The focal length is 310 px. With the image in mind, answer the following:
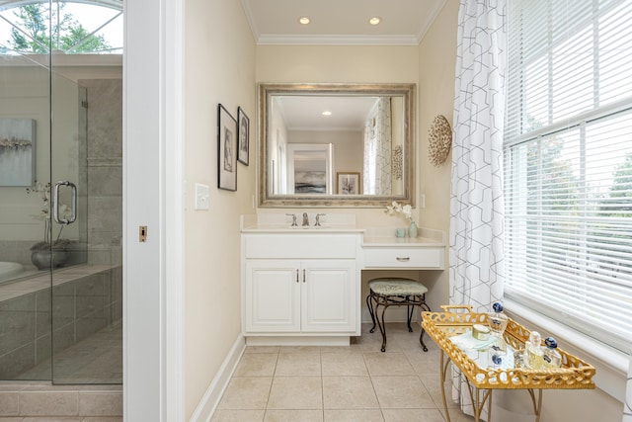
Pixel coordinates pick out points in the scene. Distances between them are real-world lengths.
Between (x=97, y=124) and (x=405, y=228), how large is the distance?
273 centimetres

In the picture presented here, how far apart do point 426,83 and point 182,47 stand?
7.33ft

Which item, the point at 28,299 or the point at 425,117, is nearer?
the point at 28,299

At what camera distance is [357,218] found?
9.91 ft

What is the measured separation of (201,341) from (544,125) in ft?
6.45

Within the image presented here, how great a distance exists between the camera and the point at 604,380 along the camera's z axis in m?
1.01

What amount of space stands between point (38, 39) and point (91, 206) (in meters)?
1.31

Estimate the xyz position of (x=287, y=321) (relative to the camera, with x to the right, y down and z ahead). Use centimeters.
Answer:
(-22, 88, 244)

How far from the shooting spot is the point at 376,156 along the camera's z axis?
3008 mm

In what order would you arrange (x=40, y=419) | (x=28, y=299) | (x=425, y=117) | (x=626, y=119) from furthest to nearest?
(x=425, y=117) → (x=28, y=299) → (x=40, y=419) → (x=626, y=119)

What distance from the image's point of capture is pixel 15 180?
223 centimetres

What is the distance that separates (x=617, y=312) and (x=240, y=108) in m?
2.37

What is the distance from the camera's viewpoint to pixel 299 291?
244 centimetres

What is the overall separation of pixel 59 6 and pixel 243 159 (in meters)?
1.73

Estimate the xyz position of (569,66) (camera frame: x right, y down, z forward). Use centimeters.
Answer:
(105, -60, 127)

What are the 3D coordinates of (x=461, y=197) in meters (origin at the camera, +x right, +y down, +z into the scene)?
(0.81, -0.08, 1.70)

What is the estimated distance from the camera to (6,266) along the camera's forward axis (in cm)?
209

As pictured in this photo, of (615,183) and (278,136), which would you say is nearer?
(615,183)

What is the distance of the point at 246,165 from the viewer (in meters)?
2.54

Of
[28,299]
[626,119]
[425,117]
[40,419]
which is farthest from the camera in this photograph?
[425,117]

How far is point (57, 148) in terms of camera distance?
7.36 ft

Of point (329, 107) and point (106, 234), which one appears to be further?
point (329, 107)

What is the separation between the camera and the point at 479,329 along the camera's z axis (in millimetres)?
1244
